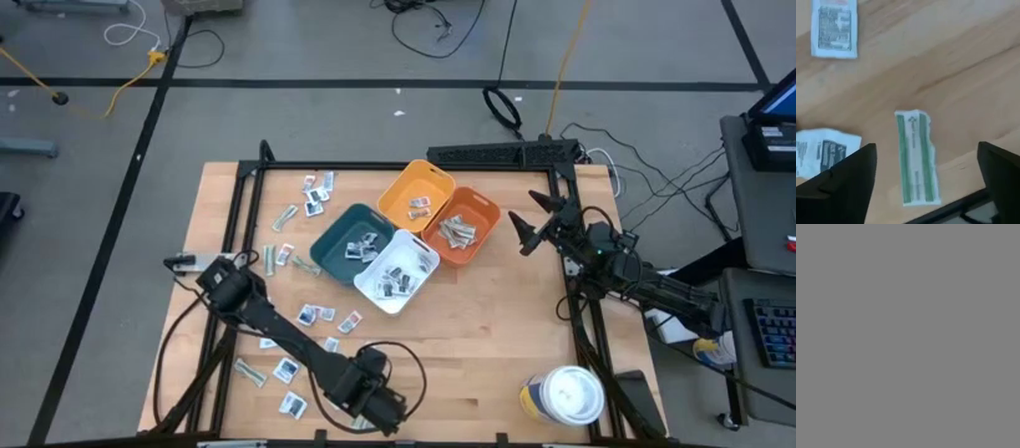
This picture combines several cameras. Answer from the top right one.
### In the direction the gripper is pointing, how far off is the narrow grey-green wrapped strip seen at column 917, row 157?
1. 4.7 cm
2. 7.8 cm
1. 4.7 cm

